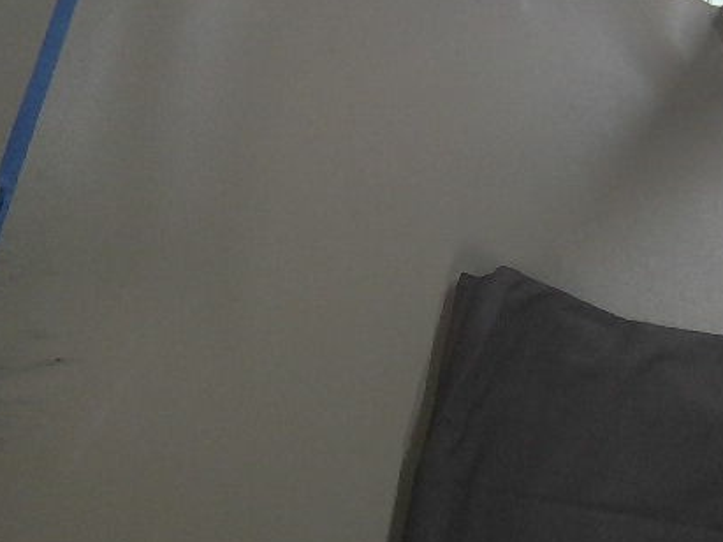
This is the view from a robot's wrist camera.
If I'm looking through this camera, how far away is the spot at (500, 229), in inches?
roughly 16.9 in

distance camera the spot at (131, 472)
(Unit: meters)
roughly 0.374 m

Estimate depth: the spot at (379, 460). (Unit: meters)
roughly 0.384 m

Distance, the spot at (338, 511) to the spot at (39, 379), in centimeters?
roughly 14.8 cm

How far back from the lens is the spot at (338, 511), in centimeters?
roughly 37.4 cm

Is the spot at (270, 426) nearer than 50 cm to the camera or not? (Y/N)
Y

